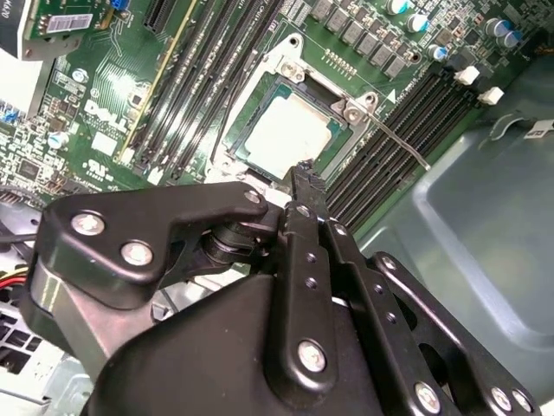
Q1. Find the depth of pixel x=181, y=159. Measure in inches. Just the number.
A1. 8.7

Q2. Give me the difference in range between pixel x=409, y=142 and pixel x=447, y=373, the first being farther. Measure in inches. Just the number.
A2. 4.6

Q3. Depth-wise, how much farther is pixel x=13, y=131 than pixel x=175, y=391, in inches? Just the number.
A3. 6.3

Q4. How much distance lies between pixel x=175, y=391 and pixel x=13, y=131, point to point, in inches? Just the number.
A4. 9.1

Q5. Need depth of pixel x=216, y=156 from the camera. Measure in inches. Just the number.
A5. 8.6

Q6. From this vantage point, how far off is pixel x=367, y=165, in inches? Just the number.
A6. 8.8

